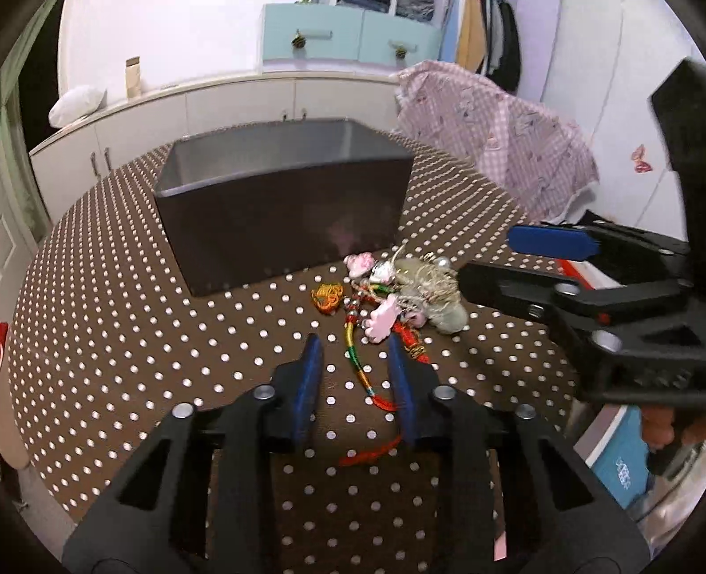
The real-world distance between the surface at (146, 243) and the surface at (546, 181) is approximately 112.5 centimeters.
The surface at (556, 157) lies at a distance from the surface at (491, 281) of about 102.2 centimeters.
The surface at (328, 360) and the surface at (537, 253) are 13.3 centimeters apart.
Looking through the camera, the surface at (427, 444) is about 6.5 centimeters away.
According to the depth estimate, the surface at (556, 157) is 70.7 centimeters from the camera.
